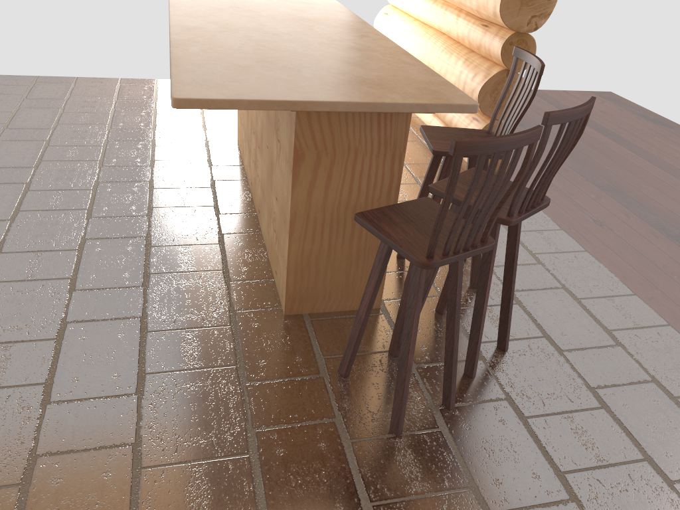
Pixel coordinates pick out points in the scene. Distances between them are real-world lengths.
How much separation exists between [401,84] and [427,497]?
1.66 metres

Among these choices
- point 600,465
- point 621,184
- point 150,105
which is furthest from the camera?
point 150,105

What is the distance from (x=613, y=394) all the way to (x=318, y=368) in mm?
1420

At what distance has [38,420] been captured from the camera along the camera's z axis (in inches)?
93.5

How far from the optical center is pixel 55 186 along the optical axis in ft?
13.5

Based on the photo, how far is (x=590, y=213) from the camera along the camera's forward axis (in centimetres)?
458

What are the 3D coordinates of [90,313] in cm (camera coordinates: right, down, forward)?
(-126, 29, 298)

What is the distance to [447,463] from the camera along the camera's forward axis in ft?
7.81

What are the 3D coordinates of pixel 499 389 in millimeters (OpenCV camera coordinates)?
(751, 635, 2782)

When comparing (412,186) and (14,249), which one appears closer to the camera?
(14,249)

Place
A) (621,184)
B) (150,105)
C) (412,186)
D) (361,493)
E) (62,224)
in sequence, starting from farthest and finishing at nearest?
(150,105)
(621,184)
(412,186)
(62,224)
(361,493)

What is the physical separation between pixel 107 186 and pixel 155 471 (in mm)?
2544

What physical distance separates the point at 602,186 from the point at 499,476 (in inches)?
138

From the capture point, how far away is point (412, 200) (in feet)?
8.09

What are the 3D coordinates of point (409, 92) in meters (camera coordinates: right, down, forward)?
(0.28, -0.66, 2.40)

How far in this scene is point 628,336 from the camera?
128 inches

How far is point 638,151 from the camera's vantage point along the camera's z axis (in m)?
5.99

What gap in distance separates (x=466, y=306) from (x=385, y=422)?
41.3 inches

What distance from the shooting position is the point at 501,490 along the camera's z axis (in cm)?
230

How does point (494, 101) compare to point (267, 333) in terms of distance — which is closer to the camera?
point (267, 333)

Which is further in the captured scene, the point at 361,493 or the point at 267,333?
the point at 267,333

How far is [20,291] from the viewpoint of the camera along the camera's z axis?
3.07m

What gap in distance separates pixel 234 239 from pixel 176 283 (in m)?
0.59
